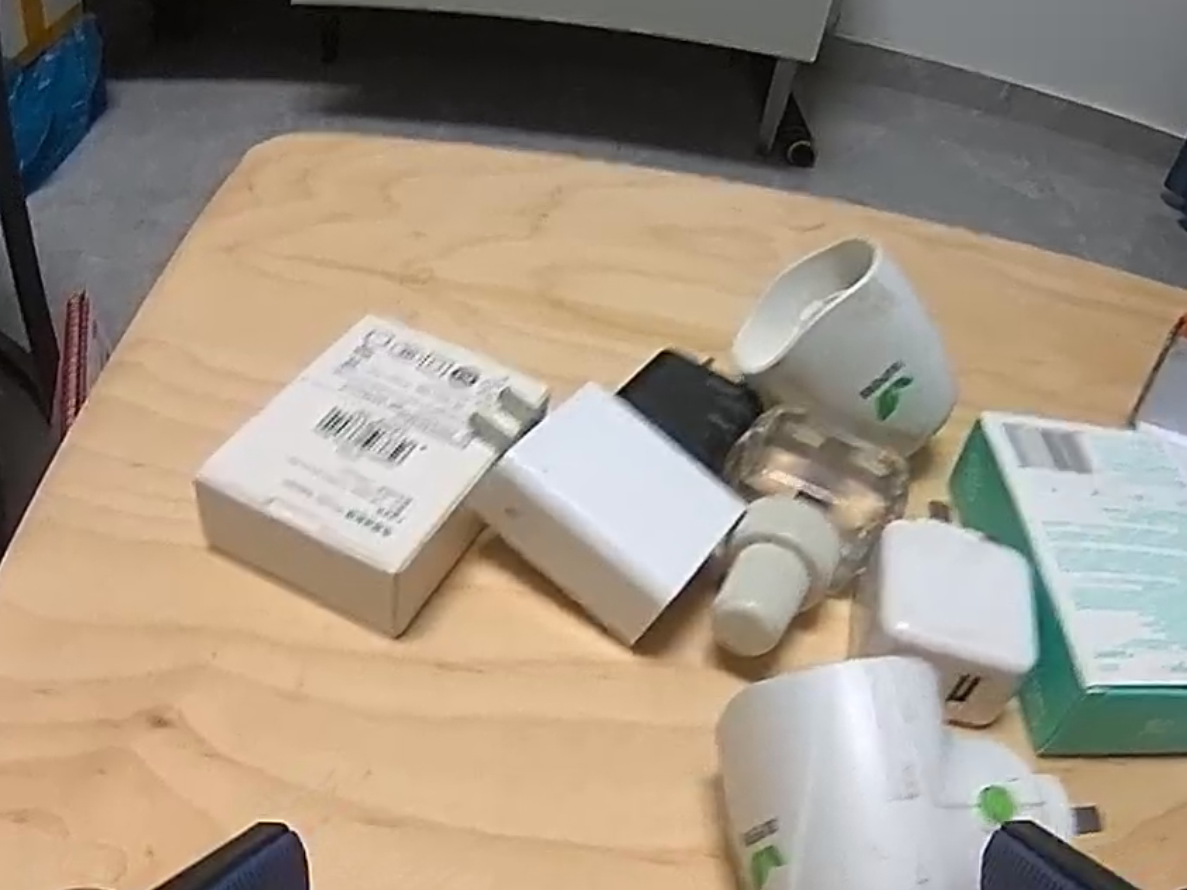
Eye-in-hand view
Right or left: which way would the white cube charger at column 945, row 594 need to move to be horizontally centred in the frame?
left
Versus the white cube charger, is the large white travel adapter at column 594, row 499 further right or further left in the image?
left
Is the large white travel adapter slimmer than 9 cm?
Yes.
